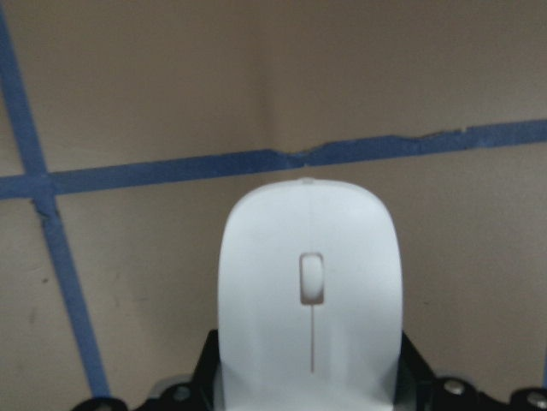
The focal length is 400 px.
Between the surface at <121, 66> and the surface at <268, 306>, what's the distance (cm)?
11.2

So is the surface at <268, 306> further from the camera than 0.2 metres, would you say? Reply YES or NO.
NO.

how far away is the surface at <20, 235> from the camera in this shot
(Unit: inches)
7.1

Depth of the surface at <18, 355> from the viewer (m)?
0.199

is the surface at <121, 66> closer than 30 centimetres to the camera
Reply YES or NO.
YES.

